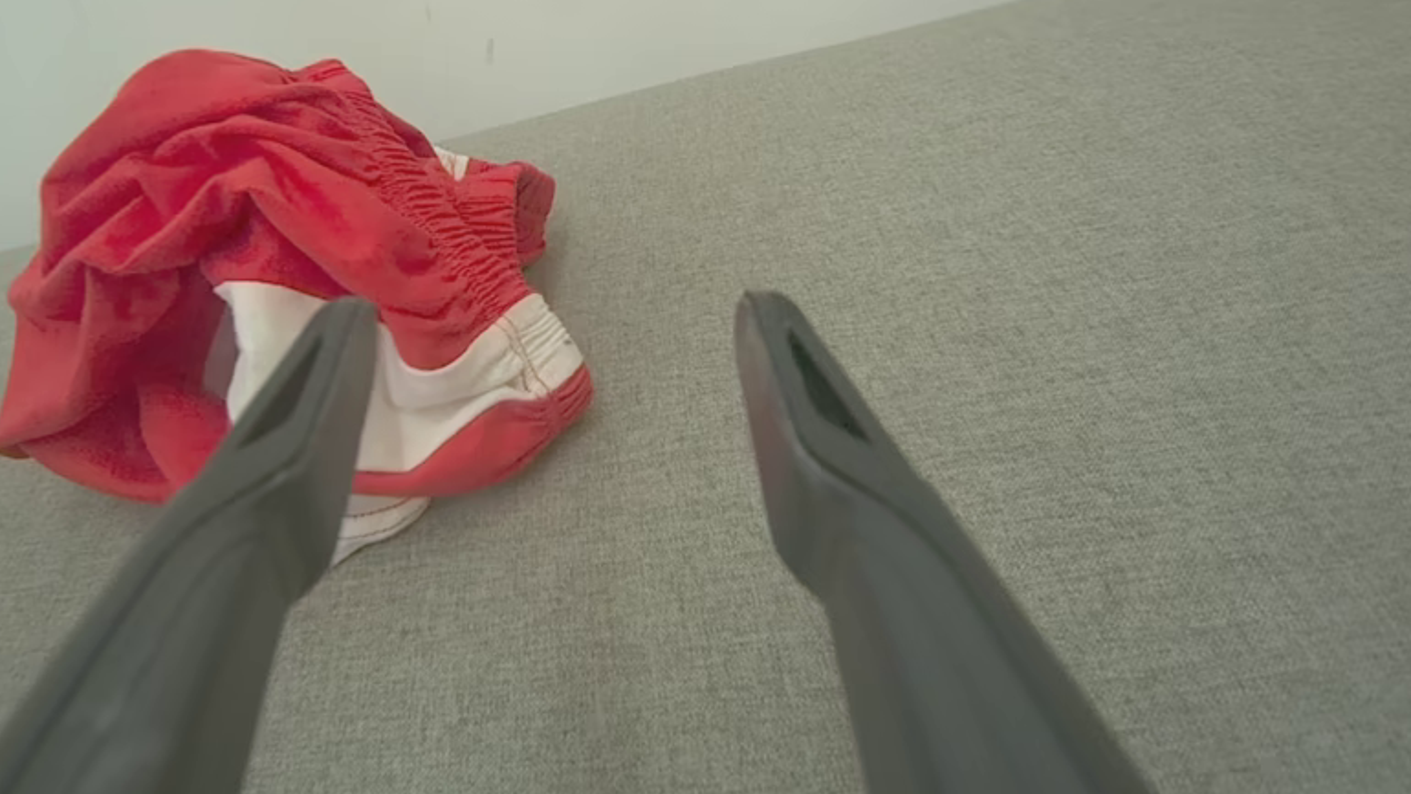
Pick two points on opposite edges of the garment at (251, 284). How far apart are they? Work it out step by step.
Actual size ≈ 14.6 cm
Edge pixels: (42, 230), (587, 372)
Apparent size = √((587 - 42)² + (372 - 230)²) = 563 px
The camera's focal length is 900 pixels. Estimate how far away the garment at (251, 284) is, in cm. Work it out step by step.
Distance = focal length · actual size / apparent size = 900 · 14.6 / 563 = 23.3 cm
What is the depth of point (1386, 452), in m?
0.193
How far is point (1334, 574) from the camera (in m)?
0.177
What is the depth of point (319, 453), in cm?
9.1
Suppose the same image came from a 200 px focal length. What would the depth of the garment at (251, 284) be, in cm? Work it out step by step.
Distance = focal length · actual size / apparent size = 200 · 14.6 / 563 = 5.2 cm
